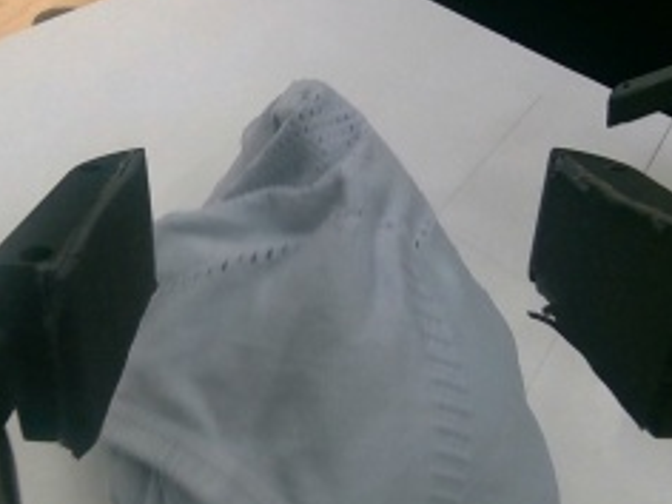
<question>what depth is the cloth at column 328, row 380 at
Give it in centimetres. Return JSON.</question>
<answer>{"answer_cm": 16.4}</answer>
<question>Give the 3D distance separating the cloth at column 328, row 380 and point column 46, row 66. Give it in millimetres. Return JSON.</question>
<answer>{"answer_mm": 332}</answer>
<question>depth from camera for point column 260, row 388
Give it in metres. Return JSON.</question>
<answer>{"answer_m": 0.171}</answer>
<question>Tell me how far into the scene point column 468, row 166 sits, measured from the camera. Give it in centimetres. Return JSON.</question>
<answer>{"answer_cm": 41.3}</answer>
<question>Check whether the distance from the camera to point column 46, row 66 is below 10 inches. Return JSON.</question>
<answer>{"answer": false}</answer>
